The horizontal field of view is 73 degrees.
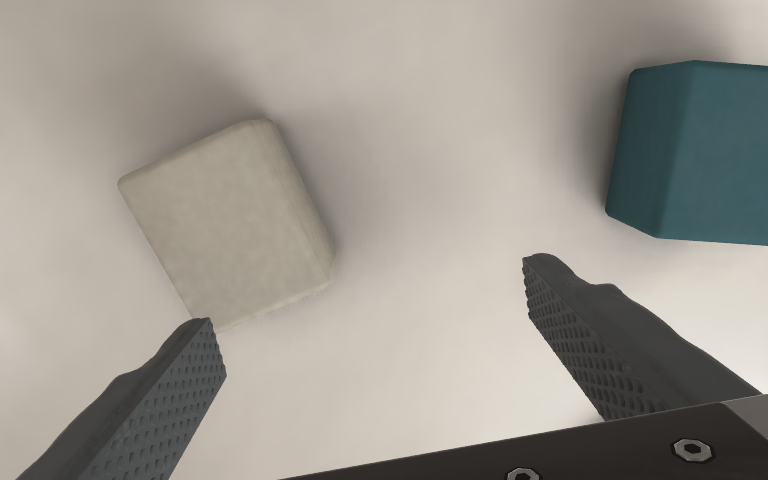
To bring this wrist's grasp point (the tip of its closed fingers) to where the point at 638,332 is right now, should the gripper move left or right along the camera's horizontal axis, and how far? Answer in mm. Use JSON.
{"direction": "right", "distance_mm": 60}

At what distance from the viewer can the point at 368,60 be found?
238 millimetres

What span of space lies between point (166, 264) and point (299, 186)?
66mm

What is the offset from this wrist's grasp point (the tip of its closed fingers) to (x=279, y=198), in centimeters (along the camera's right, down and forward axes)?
(-3.7, -4.4, 2.0)

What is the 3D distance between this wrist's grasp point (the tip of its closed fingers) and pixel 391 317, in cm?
8.8

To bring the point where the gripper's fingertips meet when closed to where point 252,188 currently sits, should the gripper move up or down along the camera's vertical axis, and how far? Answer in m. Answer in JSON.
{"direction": "up", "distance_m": 0.048}

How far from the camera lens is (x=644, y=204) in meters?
0.217

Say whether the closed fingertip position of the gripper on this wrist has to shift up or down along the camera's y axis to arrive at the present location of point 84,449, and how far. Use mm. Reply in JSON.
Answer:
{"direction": "down", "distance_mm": 17}

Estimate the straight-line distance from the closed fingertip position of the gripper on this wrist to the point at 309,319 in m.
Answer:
0.094

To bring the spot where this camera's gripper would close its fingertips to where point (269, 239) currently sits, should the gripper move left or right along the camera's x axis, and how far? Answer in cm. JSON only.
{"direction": "left", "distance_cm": 4.1}

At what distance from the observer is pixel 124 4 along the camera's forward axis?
0.231 meters

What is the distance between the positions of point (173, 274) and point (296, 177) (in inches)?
2.68

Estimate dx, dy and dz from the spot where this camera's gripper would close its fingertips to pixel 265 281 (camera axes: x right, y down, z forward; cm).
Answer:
(-4.4, -1.1, 2.8)

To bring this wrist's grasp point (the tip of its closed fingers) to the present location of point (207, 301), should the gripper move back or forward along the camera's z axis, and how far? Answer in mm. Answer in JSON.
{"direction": "forward", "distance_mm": 30}

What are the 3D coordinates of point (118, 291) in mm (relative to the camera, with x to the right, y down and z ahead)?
(-136, 26, 264)

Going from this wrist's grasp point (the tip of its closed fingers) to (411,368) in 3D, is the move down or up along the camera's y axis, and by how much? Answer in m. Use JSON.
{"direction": "down", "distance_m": 0.041}

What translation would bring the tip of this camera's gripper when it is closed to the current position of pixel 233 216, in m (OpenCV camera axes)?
(-0.055, -0.037, 0.021)

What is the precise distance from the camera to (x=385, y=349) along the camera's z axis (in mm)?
274

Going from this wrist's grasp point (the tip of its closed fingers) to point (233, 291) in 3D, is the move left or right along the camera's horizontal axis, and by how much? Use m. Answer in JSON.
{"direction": "left", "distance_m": 0.057}

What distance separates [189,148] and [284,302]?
7.2cm
